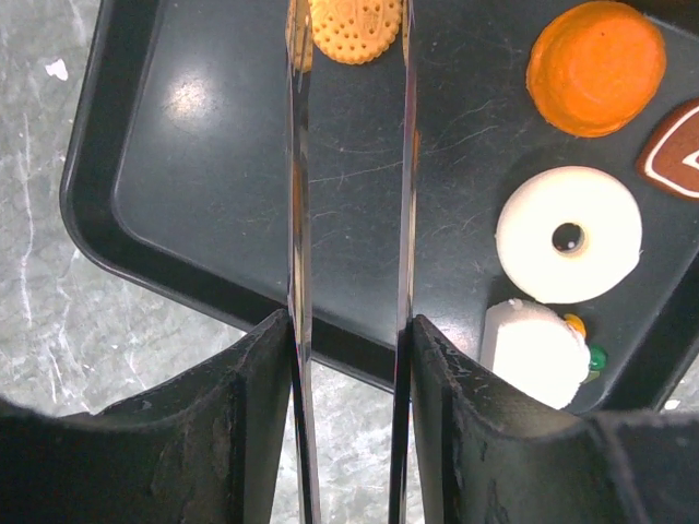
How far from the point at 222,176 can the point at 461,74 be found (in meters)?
0.140

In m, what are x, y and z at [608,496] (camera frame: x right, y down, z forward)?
(0.020, 0.018, 0.035)

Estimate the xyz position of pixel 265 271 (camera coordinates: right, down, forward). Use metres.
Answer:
(-0.049, 0.005, 0.279)

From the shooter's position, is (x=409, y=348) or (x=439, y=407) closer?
(x=439, y=407)

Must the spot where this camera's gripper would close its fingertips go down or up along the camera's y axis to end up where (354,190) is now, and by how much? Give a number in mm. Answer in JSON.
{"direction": "up", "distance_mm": 58}

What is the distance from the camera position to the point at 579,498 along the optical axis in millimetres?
39

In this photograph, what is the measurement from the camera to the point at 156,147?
270 millimetres

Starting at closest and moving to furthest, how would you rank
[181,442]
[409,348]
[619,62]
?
[181,442] → [409,348] → [619,62]

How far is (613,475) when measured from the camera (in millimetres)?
34

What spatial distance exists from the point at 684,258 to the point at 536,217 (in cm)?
9.3

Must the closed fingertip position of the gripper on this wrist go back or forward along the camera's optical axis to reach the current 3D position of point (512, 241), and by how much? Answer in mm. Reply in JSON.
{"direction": "forward", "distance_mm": 80}

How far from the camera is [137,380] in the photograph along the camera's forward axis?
1.023 feet

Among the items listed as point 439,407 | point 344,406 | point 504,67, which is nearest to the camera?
point 439,407

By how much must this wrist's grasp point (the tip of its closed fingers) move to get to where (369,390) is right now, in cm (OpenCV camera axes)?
(1.2, 6.0, 14.0)

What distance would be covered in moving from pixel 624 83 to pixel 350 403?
0.743ft

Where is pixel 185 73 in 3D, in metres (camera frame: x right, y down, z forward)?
(-0.088, -0.102, 0.258)

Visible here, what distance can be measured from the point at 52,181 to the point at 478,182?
248mm

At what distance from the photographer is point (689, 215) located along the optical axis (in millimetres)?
237

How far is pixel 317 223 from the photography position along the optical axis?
267mm

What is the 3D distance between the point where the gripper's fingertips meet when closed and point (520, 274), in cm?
12.0

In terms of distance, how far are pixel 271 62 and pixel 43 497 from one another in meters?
0.242

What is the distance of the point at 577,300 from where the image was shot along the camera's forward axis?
23.1 centimetres

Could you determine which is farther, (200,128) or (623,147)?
(200,128)

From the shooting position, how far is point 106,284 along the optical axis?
0.297 metres

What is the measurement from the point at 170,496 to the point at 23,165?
0.961 feet

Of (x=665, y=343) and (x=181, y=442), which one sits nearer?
(x=181, y=442)

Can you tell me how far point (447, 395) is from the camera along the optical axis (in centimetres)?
8.7
